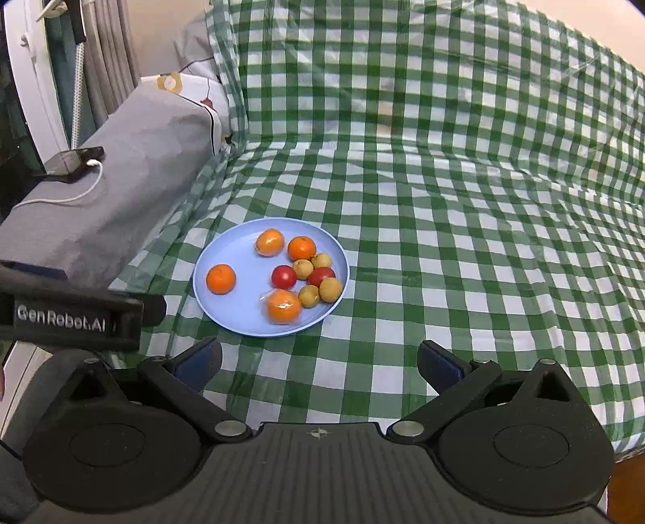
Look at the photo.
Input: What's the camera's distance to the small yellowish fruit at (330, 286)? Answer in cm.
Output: 34.1
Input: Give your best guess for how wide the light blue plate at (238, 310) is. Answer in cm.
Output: 19.4
